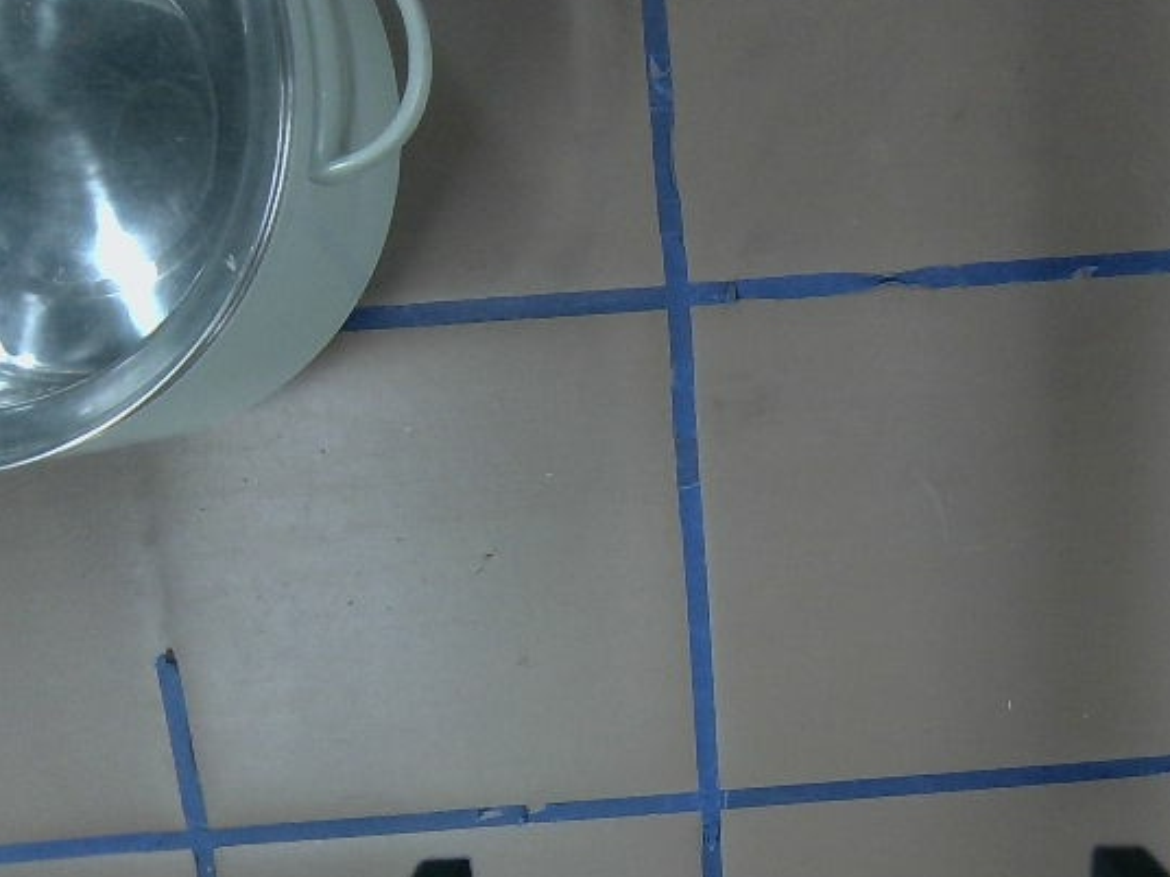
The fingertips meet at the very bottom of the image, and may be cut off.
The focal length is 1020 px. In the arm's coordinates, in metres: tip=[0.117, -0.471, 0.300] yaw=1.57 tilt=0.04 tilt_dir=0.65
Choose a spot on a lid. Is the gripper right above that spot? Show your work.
Lid: at (140, 92)
Going straight down, the gripper lands at: (710, 539)
Gap right in the picture ≈ -0.209 m
Gap up in the picture ≈ 0.184 m
Picture right, in the arm's axes = (cos(yaw), sin(yaw)) = (cos(1.57), sin(1.57)) = (0.001, 1.000)
Picture up, in the arm's axes = (-sin(yaw), cos(yaw)) = (-1.000, 0.001)
Move = gap right · picture right + gap up · picture up = -0.209 · (0.001, 1.000) + 0.184 · (-1.000, 0.001) = (-0.184, -0.209) m
New position = tip + move = (0.117, -0.471) + (-0.184, -0.209) = (-0.067, -0.680) m
Distance to move = √((-0.184)² + (-0.209)²) = 0.278 m
Lined up (within 0.02 m)? 0.278 ≥ 0.02, so no
